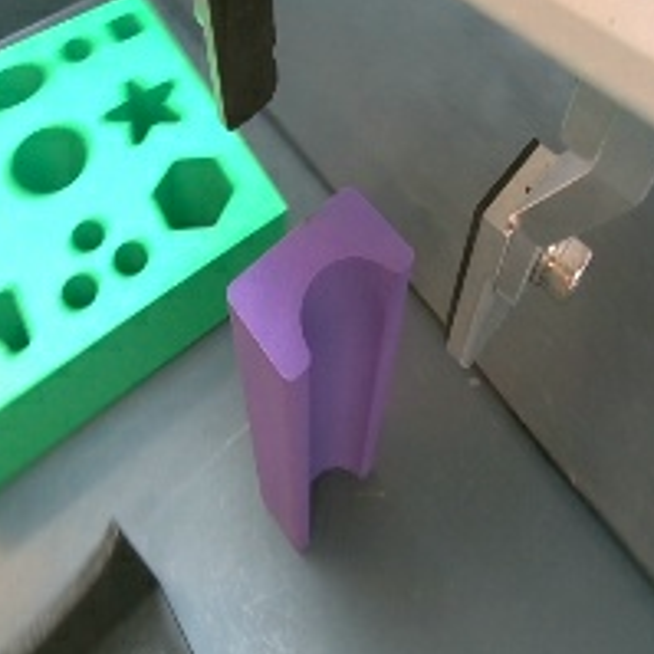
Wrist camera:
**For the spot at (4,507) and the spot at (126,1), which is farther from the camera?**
The spot at (126,1).

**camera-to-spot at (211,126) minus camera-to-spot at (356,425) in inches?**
3.4 inches.

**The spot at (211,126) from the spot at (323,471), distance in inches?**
7.5 inches.

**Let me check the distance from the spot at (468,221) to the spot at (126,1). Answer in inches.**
12.2 inches.

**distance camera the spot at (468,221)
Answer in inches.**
12.9 inches.

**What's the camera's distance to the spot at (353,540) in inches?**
11.3 inches.

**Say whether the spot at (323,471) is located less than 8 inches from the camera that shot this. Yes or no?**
No.

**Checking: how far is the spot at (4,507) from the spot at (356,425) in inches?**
8.0 inches.

